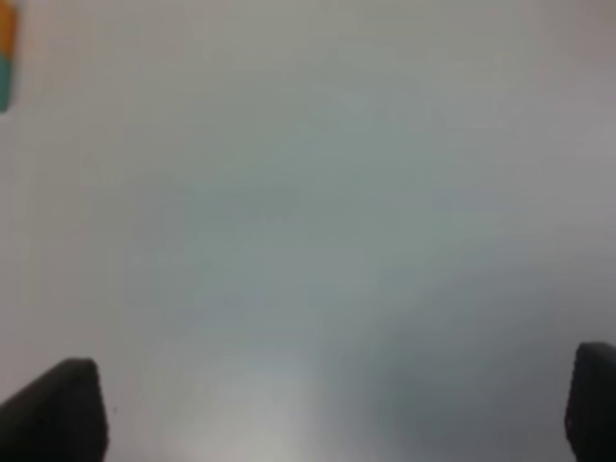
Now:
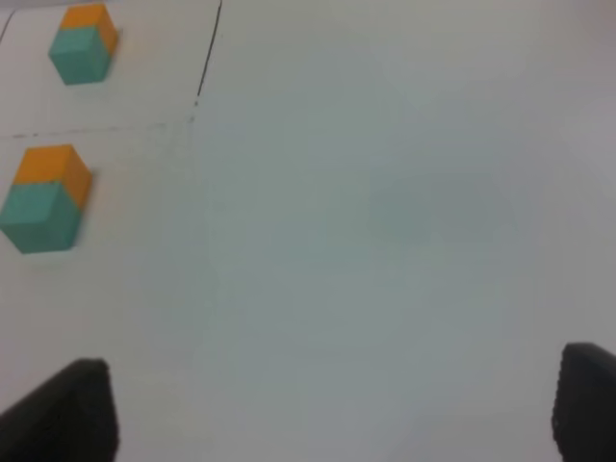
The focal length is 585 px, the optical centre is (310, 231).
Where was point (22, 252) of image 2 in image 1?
out of view
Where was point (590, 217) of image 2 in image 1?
out of view
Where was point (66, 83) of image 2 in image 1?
out of view
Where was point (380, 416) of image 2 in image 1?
[386, 310]
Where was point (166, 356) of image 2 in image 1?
[138, 241]
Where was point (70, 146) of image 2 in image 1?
out of view
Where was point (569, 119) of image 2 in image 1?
out of view
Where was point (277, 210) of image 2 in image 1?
[258, 46]
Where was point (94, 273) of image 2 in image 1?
[39, 136]
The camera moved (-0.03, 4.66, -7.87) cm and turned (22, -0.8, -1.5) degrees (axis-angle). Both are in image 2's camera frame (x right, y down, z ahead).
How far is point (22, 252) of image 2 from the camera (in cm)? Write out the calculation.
In image 1: out of view, so can't triangulate
Depth ≈ 45.7 cm
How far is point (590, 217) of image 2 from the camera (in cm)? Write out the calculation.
In image 1: out of view, so can't triangulate
Depth ≈ 42.9 cm
